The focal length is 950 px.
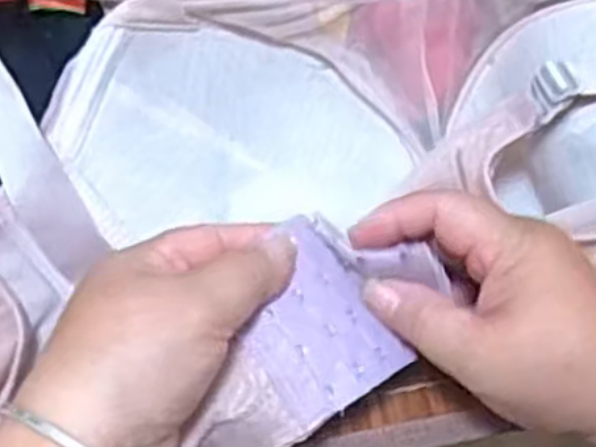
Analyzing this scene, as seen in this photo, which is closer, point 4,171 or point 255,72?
point 4,171

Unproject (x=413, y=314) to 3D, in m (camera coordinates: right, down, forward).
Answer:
(0.044, 0.035, 0.359)

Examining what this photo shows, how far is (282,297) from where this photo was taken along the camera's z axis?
1.190 feet

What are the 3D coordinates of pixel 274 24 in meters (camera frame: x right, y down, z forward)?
(-0.010, -0.089, 0.434)

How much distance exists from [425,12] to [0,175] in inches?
7.51

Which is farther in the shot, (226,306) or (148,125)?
(148,125)

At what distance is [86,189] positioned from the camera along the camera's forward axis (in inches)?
15.46

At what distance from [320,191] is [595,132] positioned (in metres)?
0.13

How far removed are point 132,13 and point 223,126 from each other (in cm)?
6.5

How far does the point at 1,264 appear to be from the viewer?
0.39 metres

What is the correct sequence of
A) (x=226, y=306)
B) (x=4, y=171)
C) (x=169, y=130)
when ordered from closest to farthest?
(x=226, y=306)
(x=4, y=171)
(x=169, y=130)

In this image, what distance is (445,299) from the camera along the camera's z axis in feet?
1.17

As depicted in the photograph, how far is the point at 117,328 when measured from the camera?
314mm

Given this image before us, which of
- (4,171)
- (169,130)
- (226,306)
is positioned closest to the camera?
(226,306)

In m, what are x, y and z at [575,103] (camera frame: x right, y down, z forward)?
(0.115, -0.050, 0.392)

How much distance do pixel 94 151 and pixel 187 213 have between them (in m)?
0.05

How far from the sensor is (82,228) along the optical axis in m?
0.40

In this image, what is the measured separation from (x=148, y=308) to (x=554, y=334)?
13.9cm

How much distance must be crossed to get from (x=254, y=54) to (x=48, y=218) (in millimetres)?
120

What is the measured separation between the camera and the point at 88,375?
1.011 feet

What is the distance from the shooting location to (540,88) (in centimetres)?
39.8

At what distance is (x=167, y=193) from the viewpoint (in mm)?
422

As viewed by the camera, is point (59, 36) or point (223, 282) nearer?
point (223, 282)
